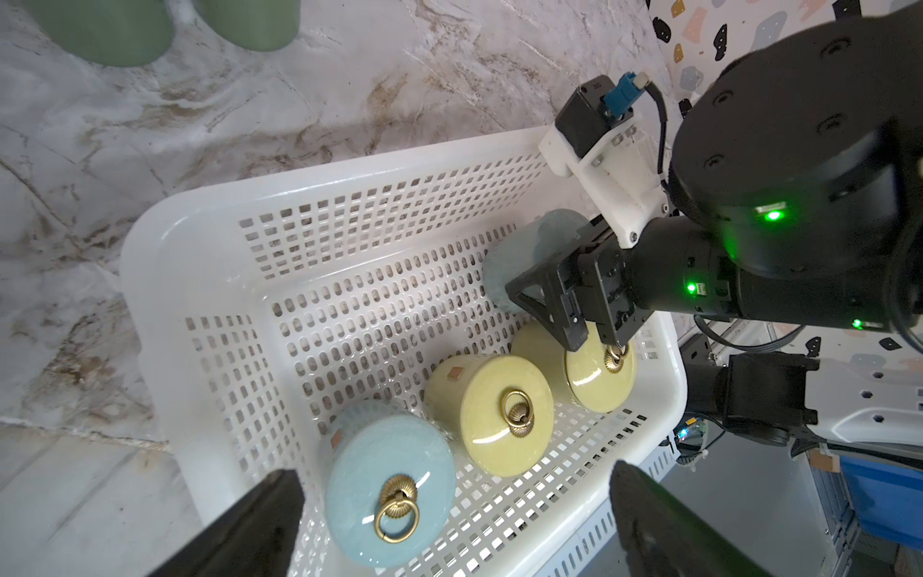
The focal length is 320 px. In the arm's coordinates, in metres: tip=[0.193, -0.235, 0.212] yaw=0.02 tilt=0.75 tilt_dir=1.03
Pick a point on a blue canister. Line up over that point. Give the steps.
Blue canister: pixel (389, 495)
Going straight down, the gripper lands at: (370, 414)
Offset right in the image ~ 0.008 m
Offset up in the image ~ -0.039 m
Image right, in the arm's axes = (cos(yaw), sin(yaw)) = (cos(0.02), sin(0.02)) = (1.000, 0.020)
Image up, in the arm's axes = (-sin(yaw), cos(yaw)) = (-0.020, 1.000)
Move = offset right * image right + offset up * image up = 0.008 * (1.000, 0.020) + (-0.039) * (-0.020, 1.000) = (0.009, -0.039) m
Target = tip + move = (0.193, -0.235) + (0.009, -0.039) = (0.202, -0.274) m
Length of the move = sqrt(0.009**2 + (-0.039)**2) = 0.040 m
Already lined up (within 0.02 m)? 0.040 >= 0.02, so no
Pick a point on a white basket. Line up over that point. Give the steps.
White basket: pixel (303, 285)
Going straight down, the gripper lands at: (370, 414)
Offset right in the image ~ -0.041 m
Offset up in the image ~ 0.085 m
Image right, in the arm's axes = (cos(yaw), sin(yaw)) = (cos(0.02), sin(0.02)) = (1.000, 0.020)
Image up, in the arm's axes = (-sin(yaw), cos(yaw)) = (-0.020, 1.000)
Move = offset right * image right + offset up * image up = -0.041 * (1.000, 0.020) + 0.085 * (-0.020, 1.000) = (-0.043, 0.084) m
Target = tip + move = (0.193, -0.235) + (-0.043, 0.084) = (0.150, -0.151) m
Length of the move = sqrt((-0.043)**2 + 0.084**2) = 0.094 m
Already lined up (within 0.02 m)? 0.094 >= 0.02, so no
